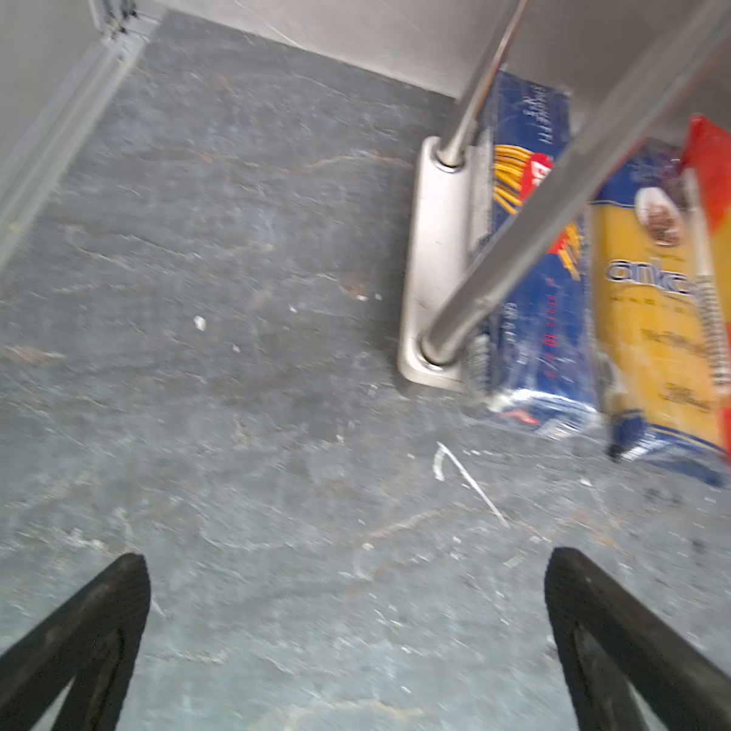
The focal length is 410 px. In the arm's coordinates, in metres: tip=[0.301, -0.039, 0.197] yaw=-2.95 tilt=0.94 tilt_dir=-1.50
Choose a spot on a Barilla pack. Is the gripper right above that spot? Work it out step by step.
Barilla pack: at (527, 361)
Going straight down, the gripper lands at: (300, 573)
Gap right in the image ≈ 0.111 m
Gap up in the image ≈ 0.095 m
Image right, in the arm's axes = (cos(yaw), sin(yaw)) = (cos(-2.95), sin(-2.95)) = (-0.982, -0.190)
Image up, in the arm's axes = (-sin(yaw), cos(yaw)) = (0.190, -0.982)
Move = gap right · image right + gap up · image up = 0.111 · (-0.982, -0.190) + 0.095 · (0.190, -0.982) = (-0.091, -0.114) m
New position = tip + move = (0.301, -0.039) + (-0.091, -0.114) = (0.210, -0.153) m
Length of the move = √((-0.091)² + (-0.114)²) = 0.146 m
Lined up (within 0.02 m)? 0.146 ≥ 0.02, so no
